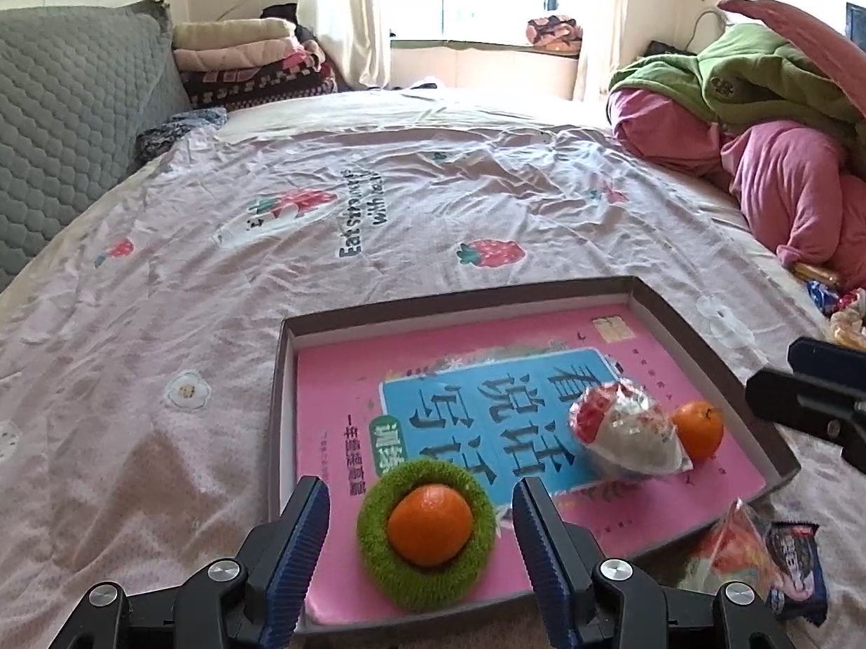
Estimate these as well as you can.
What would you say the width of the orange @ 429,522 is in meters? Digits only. 0.040
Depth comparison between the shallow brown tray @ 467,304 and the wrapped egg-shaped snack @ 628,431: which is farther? shallow brown tray
